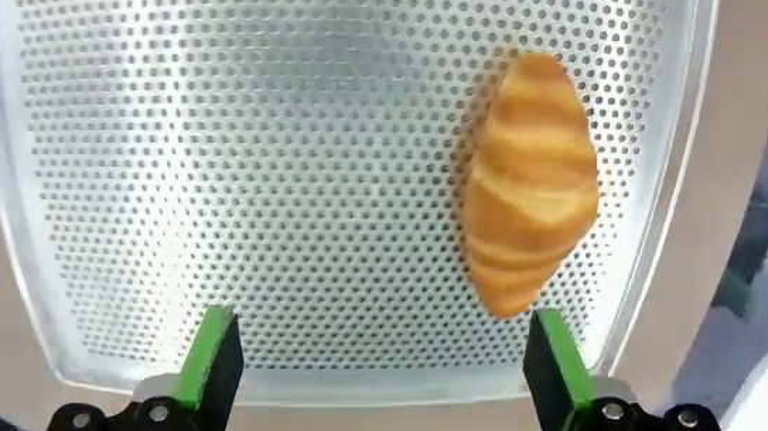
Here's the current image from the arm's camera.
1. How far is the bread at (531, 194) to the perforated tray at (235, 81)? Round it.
Straight line: 15 centimeters.
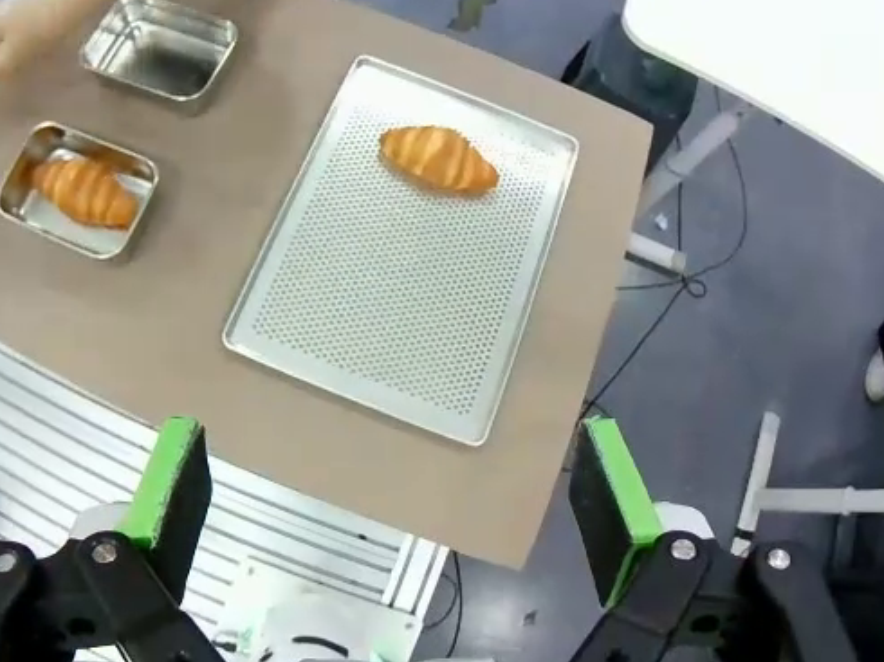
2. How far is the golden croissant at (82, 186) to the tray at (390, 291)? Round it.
Straight line: 38 centimeters.
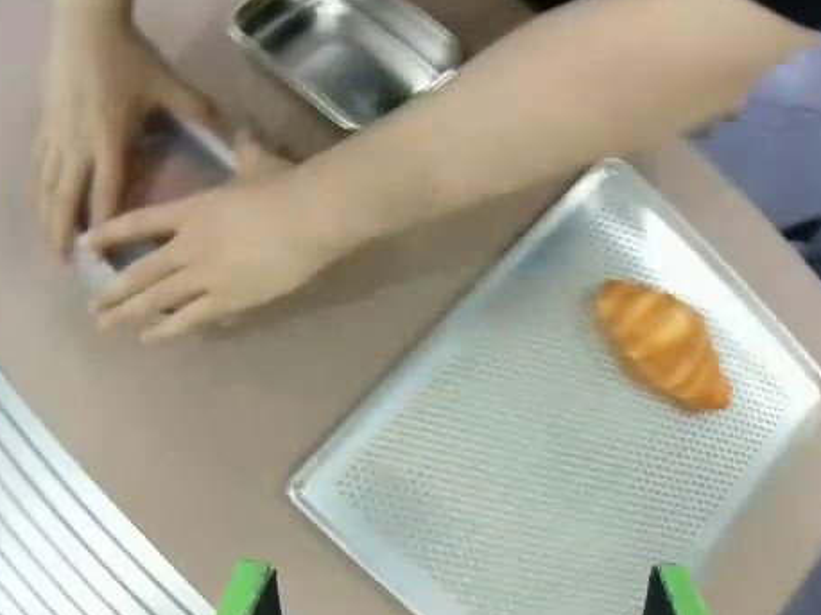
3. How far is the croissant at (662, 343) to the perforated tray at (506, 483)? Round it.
Straight line: 17 centimeters.
